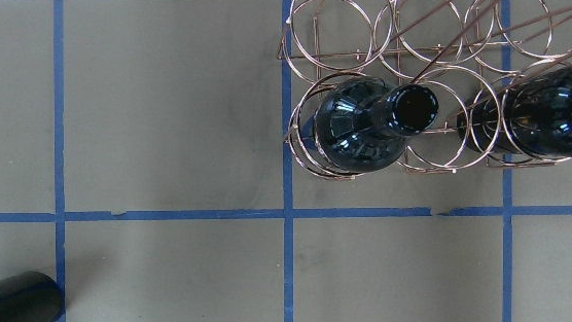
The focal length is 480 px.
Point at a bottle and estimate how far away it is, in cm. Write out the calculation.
Position in the image: (364, 121)
Endpoints: (338, 86), (404, 149)
Size in the image = sqrt((404 - 338)^2 + (149 - 86)^2) = 91 px
Real size ≈ 6.7 cm
Depth = focal length * real size / size in the image = 480 * 6.7 / 91 = 35.3 cm
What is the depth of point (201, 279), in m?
0.514
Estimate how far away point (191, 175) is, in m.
0.511
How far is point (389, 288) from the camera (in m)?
0.516
